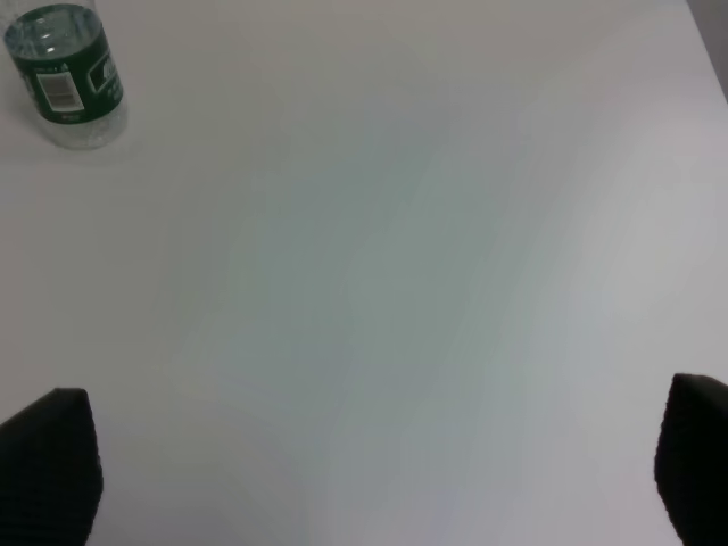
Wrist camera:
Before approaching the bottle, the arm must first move 15 centimeters left and 4 centimeters up.
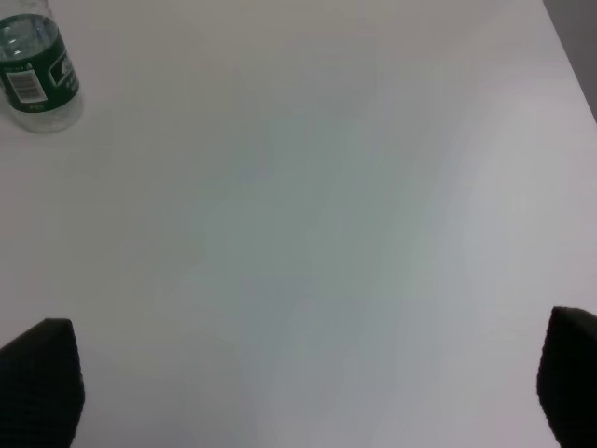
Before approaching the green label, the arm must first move 17 centimeters left and 1 centimeter up.
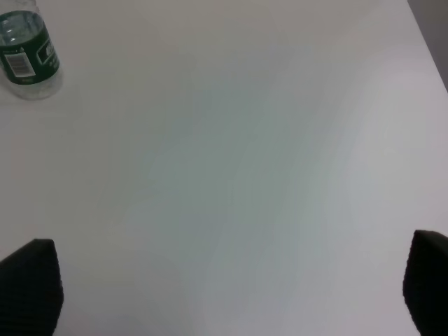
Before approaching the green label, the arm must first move 17 centimeters left and 1 centimeter up.
